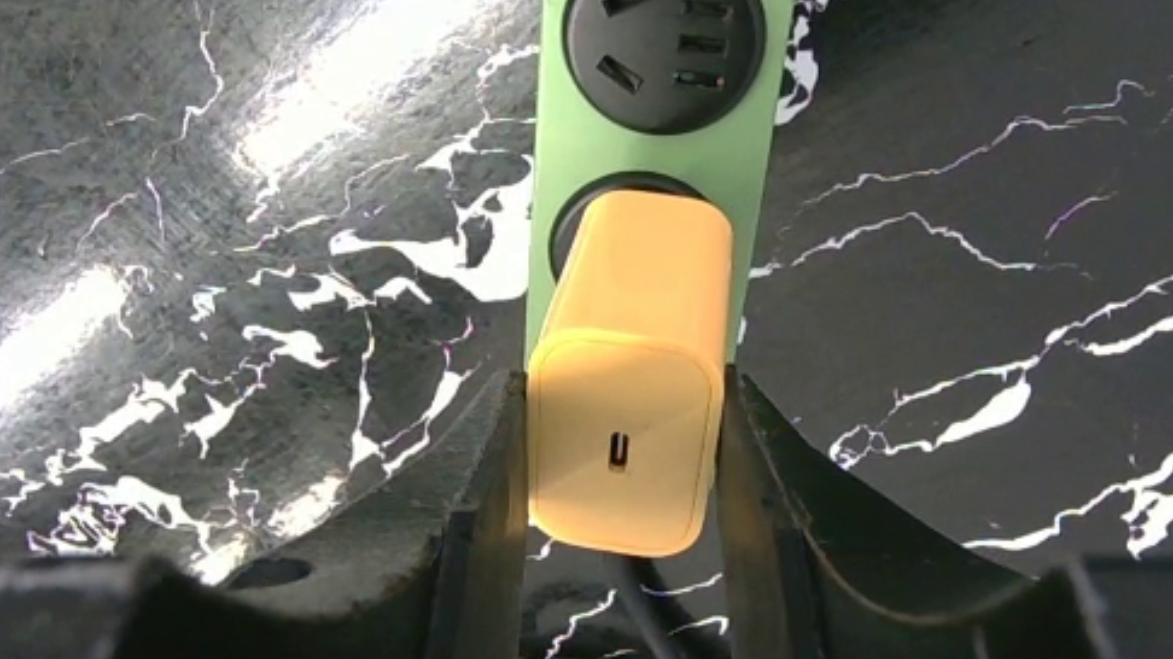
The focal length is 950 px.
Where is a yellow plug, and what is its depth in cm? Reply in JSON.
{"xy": [633, 341], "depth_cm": 12.5}
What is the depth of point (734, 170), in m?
0.182
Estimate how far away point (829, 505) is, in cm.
9.1
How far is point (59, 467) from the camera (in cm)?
27.1
